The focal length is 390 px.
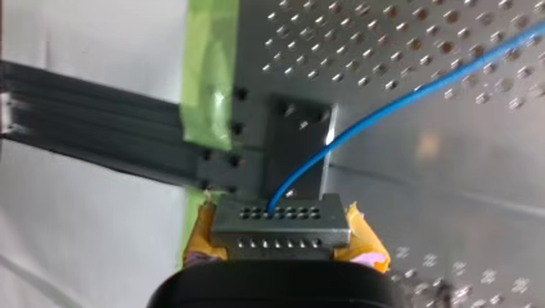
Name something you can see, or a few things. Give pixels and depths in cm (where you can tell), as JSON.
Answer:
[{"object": "black mounting block", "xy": [296, 145], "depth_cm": 31.6}, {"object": "grey metal connector", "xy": [280, 223]}, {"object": "blue cable", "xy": [400, 102]}]

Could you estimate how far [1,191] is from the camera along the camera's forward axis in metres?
0.51

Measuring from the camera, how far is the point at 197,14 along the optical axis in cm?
33.6

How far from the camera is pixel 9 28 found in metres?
0.45

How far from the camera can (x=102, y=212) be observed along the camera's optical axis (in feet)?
1.42

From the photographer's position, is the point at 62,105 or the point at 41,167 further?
the point at 41,167

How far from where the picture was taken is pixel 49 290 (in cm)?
50.5

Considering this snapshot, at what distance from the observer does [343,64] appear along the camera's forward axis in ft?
0.96

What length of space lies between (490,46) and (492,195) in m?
0.10

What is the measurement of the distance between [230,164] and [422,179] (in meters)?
0.16

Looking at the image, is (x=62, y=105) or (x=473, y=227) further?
(x=62, y=105)

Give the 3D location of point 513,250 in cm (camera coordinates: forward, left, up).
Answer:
(26.8, -16.5, -6.0)

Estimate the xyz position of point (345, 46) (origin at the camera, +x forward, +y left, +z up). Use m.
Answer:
(0.290, -0.053, 0.088)

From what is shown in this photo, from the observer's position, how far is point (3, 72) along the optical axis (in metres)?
0.47

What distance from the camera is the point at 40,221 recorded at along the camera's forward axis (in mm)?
485

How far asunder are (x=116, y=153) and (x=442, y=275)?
13.11 inches

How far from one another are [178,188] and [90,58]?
0.16m

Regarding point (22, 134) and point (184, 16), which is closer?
point (184, 16)
